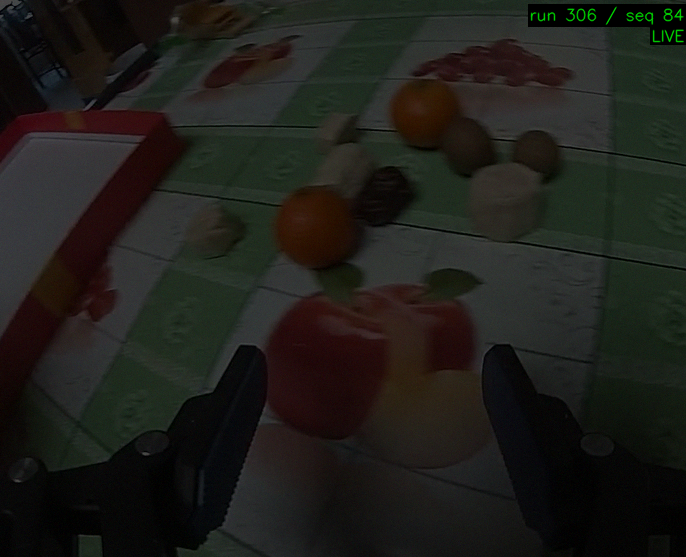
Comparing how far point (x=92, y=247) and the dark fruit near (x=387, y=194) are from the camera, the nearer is the dark fruit near (x=387, y=194).
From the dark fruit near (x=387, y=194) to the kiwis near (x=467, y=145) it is 4cm.
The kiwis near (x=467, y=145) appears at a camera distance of 18cm.
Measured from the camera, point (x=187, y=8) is 39cm away.
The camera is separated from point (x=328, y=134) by 22cm.
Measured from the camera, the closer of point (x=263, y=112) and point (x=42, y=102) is point (x=263, y=112).
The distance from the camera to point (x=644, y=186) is 16cm.
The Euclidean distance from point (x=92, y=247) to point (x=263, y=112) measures 14cm.
